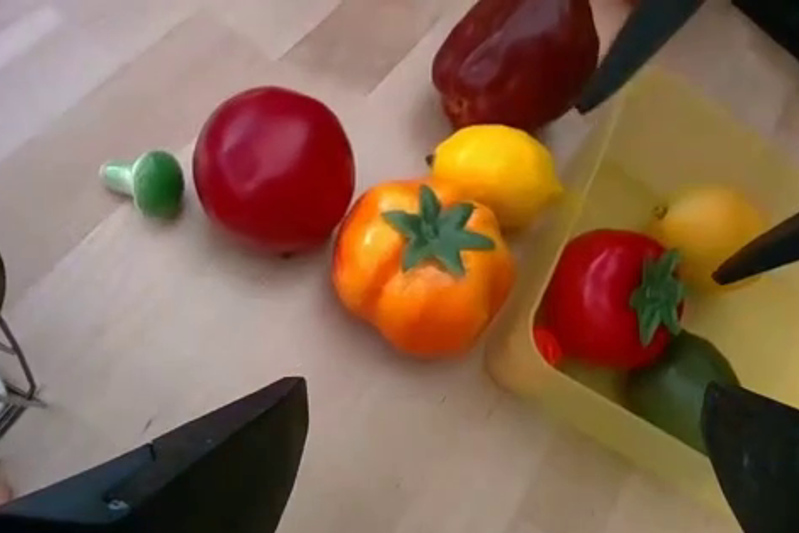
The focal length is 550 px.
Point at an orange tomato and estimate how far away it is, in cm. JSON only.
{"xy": [423, 270], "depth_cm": 22.2}
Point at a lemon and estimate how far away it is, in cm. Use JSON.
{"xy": [491, 160], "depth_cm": 26.8}
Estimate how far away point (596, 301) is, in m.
0.249
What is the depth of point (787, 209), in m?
0.329
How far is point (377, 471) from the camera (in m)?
0.255
